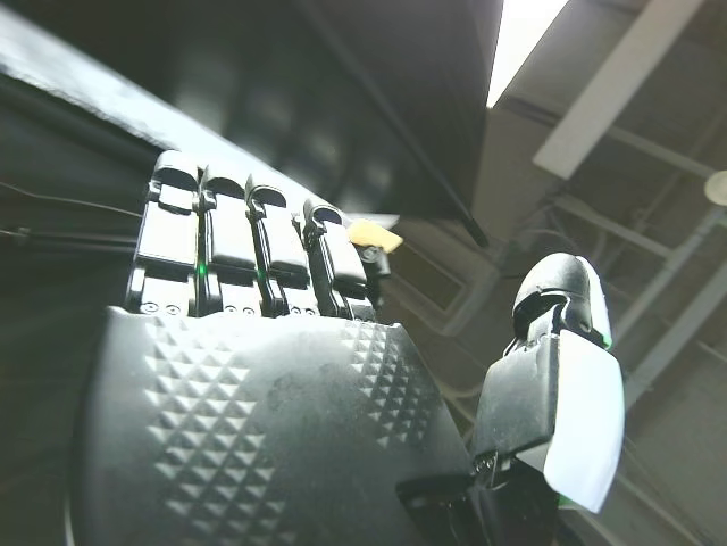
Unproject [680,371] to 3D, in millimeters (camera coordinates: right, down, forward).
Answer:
(1805, 419, 2181)

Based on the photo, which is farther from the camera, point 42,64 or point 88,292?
point 88,292

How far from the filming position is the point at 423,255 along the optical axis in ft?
8.123

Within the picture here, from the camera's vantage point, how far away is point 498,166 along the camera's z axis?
2.255m

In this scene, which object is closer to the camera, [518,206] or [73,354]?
[73,354]

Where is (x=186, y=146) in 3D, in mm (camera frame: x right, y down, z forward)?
(-213, -175, 424)

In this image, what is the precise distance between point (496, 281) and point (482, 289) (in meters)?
0.101

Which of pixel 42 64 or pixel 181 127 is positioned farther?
pixel 181 127

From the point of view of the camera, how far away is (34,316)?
43.6cm

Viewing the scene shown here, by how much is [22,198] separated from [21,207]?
0.013 metres

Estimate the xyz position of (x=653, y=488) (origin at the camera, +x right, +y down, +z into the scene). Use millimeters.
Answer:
(1745, 1178, 2303)

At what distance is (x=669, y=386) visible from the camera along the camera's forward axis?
221.1cm

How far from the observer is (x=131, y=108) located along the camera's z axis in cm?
36.9

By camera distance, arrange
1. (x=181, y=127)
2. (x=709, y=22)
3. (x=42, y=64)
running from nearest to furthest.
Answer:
(x=42, y=64), (x=181, y=127), (x=709, y=22)

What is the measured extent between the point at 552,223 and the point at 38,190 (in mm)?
2258

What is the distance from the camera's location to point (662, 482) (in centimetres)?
229.0

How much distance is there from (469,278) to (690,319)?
3.940ft

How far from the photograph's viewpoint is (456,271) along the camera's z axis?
240.6cm

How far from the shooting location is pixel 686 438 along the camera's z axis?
2229 mm

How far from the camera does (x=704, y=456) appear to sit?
7.248 feet

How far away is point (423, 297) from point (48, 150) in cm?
214.4

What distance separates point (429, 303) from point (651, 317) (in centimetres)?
126.9

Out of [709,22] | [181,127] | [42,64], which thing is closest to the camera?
[42,64]
